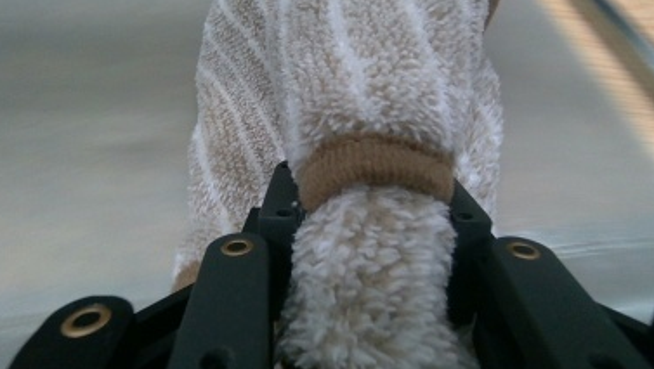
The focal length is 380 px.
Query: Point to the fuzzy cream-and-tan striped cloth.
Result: [368, 80]
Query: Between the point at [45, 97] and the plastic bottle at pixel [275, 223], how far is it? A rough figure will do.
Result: No plastic bottle visible
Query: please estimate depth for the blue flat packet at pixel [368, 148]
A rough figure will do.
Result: No blue flat packet visible
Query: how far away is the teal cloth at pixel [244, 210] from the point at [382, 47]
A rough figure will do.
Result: Not in view
